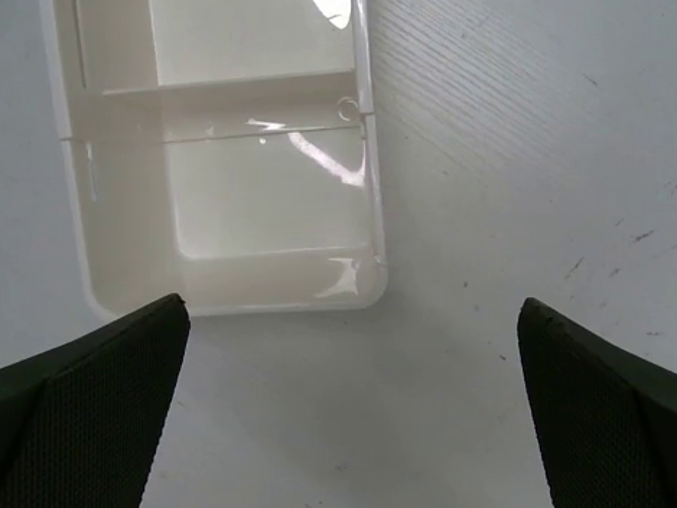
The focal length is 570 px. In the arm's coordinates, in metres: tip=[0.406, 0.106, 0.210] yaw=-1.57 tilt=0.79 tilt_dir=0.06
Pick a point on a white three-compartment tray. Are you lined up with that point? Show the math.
White three-compartment tray: at (205, 25)
Going straight down, the gripper lands at: (373, 261)
Error right in the image ≈ -0.105 m
Error up in the image ≈ 0.128 m
Image right, in the arm's axes = (cos(yaw), sin(yaw)) = (cos(-1.57), sin(-1.57)) = (0.001, -1.000)
Image up, in the arm's axes = (-sin(yaw), cos(yaw)) = (1.000, 0.001)
Move = error right × image right + error up × image up = -0.105 × (0.001, -1.000) + 0.128 × (1.000, 0.001) = (0.128, 0.105) m
Target = tip + move = (0.406, 0.106) + (0.128, 0.105) = (0.534, 0.211) m
Length of the move = √(0.128² + 0.105²) = 0.166 m
Lined up (within 0.02 m)? 0.166 ≥ 0.02, so no
